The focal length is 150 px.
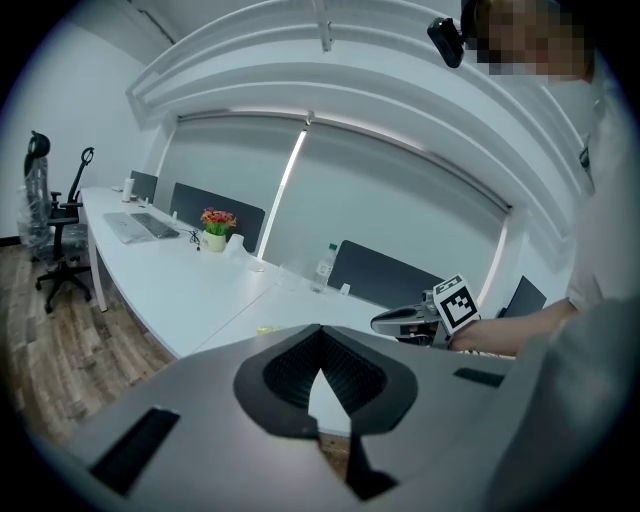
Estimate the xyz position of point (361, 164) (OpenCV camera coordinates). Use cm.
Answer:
(26.9, -57.9, 89.7)

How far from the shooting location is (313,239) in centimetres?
100.1

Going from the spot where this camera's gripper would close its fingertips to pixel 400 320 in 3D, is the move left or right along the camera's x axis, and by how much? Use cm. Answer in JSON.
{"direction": "right", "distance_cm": 13.8}

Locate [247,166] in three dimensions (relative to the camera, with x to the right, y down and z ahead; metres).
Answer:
(-0.564, -0.663, 1.010)

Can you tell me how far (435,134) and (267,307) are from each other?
1.27 metres

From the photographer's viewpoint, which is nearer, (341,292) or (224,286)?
(224,286)

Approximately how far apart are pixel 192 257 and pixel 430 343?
764 millimetres

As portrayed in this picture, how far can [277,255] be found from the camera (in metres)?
1.05

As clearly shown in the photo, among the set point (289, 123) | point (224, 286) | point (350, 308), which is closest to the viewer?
point (224, 286)

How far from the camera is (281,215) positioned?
101.4 cm

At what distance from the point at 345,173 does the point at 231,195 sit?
88.0cm

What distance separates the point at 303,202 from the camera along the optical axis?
0.98 meters

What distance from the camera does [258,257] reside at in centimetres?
107.1

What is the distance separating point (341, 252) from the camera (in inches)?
26.93

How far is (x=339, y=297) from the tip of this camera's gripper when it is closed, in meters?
0.58

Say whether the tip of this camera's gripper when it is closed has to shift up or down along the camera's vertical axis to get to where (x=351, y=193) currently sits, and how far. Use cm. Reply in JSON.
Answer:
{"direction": "up", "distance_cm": 43.3}

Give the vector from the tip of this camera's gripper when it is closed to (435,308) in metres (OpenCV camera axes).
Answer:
(0.189, 0.043, 0.104)

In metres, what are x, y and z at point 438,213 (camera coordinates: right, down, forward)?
(0.792, -0.260, 0.850)

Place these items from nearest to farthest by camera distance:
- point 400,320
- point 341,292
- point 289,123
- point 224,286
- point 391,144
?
1. point 400,320
2. point 224,286
3. point 341,292
4. point 391,144
5. point 289,123

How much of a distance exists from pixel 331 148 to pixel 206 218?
0.88m

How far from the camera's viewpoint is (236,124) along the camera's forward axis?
985 millimetres

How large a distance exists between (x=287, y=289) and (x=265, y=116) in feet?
4.41

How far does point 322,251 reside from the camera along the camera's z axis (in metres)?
1.00

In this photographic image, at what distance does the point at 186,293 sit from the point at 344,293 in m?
0.61

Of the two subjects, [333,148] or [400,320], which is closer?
[400,320]

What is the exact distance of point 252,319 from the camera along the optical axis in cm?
34.2
